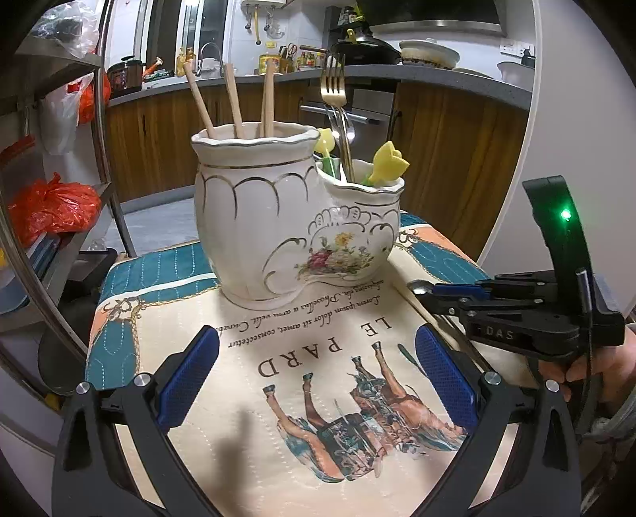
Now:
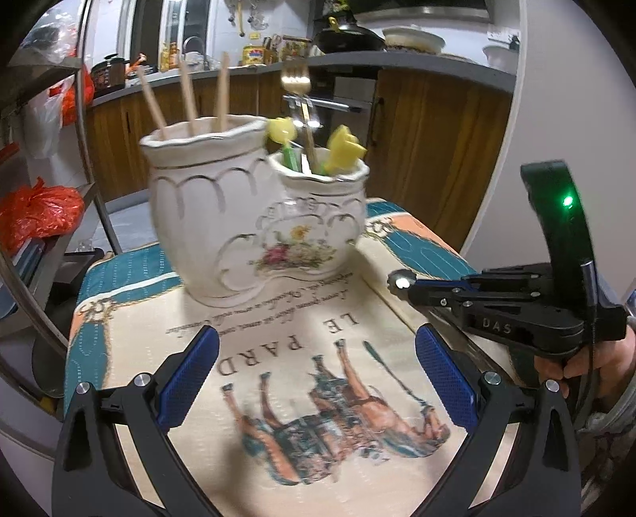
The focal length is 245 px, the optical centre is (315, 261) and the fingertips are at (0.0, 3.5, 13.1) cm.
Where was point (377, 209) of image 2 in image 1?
[402, 221]
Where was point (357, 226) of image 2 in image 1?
[393, 235]
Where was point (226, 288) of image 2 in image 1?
[269, 291]
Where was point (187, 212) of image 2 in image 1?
[240, 213]
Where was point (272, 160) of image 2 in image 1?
[317, 168]
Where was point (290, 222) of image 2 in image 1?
[335, 228]
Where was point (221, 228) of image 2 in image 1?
[276, 231]
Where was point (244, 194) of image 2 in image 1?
[299, 199]
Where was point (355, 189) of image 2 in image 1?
[394, 200]
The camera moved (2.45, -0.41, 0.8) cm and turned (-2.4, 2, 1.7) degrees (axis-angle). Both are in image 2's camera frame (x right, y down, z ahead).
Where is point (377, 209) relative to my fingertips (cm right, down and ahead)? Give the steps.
Match in image 1: (402, 221)
Lens distortion: too large to triangulate
Depth by eye ≈ 32.3 cm
Right of the camera ≈ 8.5 cm
Down from the camera ≈ -7.0 cm
From the fingertips = (right, down, depth) − fingertips = (8.5, -7.0, 32.3) − (0.0, 3.5, 13.1) = (8.5, -10.5, 19.2) cm
Would the fingertips close on that exact spot? no
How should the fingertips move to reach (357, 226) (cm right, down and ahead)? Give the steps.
Match in image 1: (393, 235)
Lens distortion: too large to triangulate
Depth by eye ≈ 18.7 cm
Right of the camera = (x − centre x) × depth / focal length = (357 − 315) × 18.7 / 245 = 3.2 cm
Down from the camera = (y − centre y) × depth / focal length = (226 − 261) × 18.7 / 245 = -2.7 cm
From the fingertips = (right, down, depth) − fingertips = (3.2, -2.7, 18.7) − (0.0, 3.5, 13.1) = (3.2, -6.2, 5.6) cm
Would the fingertips close on that exact spot? no
